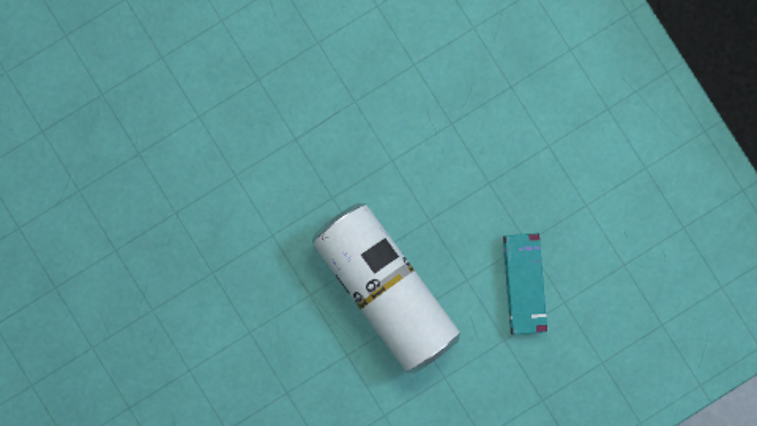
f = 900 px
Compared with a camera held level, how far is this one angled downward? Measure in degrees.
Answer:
84
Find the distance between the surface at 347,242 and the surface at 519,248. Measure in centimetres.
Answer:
14.2
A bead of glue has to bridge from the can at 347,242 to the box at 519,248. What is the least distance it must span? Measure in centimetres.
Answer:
4.4
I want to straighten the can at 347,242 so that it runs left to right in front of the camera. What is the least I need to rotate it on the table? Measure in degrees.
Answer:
54
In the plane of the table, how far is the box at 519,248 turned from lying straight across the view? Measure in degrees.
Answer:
86
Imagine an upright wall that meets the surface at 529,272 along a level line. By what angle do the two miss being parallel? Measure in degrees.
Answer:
90
